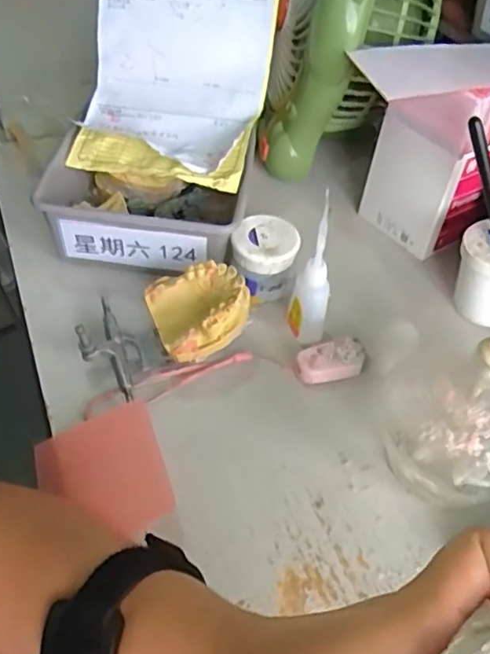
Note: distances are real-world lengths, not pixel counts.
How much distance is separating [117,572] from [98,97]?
41.5 cm

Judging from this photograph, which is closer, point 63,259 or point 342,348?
point 342,348

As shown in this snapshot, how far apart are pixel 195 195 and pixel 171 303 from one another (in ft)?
0.484

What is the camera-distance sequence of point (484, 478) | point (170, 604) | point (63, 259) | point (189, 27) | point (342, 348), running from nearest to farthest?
point (170, 604), point (484, 478), point (342, 348), point (63, 259), point (189, 27)

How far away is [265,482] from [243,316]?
10.8 cm

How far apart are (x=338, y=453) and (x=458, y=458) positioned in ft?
0.263

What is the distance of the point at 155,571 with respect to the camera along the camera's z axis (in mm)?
254

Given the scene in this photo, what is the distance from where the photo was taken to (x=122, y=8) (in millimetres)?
506

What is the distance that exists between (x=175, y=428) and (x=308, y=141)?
1.032 ft

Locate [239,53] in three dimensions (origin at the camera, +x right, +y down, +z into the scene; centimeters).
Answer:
(-0.4, -23.2, 50.3)

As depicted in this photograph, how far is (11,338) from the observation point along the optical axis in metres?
1.474

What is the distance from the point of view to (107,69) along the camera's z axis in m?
0.527

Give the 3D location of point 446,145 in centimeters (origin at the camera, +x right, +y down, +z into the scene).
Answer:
(15.5, -14.0, 46.0)

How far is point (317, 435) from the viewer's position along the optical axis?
1.285 ft

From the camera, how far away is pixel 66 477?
1.178 ft

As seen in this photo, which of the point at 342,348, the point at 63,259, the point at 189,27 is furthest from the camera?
the point at 189,27

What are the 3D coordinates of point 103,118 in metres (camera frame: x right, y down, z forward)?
(-0.122, -0.180, 0.511)

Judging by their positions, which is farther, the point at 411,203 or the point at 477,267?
the point at 411,203

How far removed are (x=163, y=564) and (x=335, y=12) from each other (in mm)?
411

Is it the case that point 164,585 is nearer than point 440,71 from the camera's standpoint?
Yes

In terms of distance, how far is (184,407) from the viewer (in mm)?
395

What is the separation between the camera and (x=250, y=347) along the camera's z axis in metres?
0.432

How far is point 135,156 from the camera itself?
48.9 cm
